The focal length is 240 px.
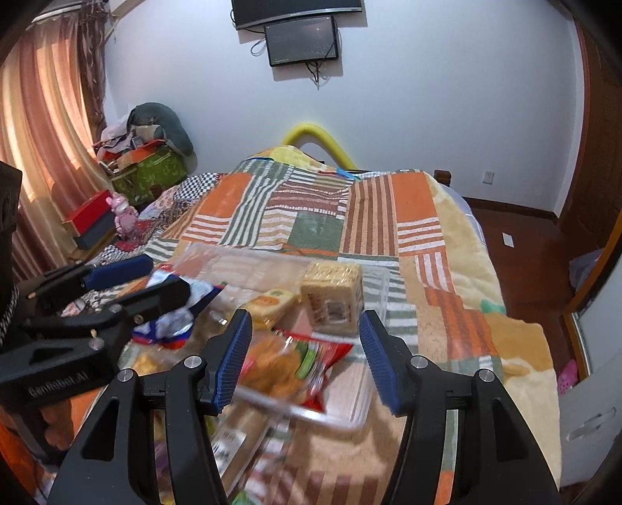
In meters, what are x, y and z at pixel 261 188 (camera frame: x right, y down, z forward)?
(-0.122, -0.199, 0.655)

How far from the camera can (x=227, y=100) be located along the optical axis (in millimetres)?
1245

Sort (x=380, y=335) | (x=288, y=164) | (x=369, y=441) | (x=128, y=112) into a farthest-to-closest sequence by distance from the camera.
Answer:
(x=128, y=112) > (x=288, y=164) > (x=369, y=441) > (x=380, y=335)

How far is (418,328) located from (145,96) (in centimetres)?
211.9

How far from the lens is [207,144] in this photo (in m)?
1.476

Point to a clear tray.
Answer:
[362, 392]

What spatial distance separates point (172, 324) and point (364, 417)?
7.18 inches

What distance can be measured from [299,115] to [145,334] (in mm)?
1433

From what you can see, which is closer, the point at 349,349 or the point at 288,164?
the point at 349,349

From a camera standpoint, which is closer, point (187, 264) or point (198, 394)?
point (198, 394)

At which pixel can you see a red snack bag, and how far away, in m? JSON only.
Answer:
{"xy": [311, 357], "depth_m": 0.188}

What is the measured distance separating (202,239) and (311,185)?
33.6 cm

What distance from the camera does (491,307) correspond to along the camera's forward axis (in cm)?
30.7

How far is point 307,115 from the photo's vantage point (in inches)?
49.66

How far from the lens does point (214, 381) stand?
6.7 cm

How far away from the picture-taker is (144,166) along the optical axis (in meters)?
1.206

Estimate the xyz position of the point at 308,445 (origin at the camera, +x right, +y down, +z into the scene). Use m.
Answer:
(0.004, 0.170, 0.170)

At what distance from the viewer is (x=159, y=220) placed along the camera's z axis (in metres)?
0.890

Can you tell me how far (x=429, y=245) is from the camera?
1.426 ft
